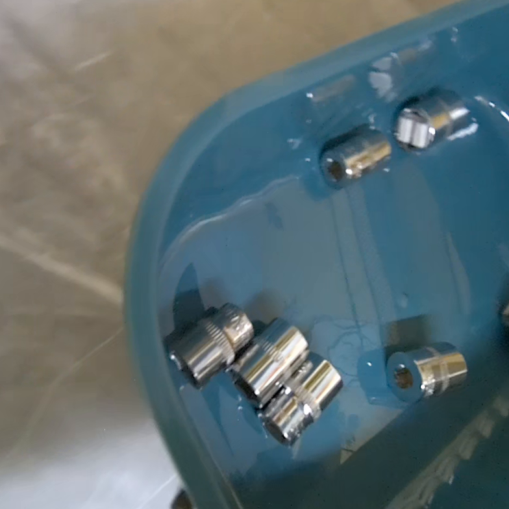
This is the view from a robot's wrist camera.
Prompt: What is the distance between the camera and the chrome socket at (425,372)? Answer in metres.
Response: It's about 0.168 metres away.

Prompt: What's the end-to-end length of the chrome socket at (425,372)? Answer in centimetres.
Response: It's about 3.2 centimetres long.

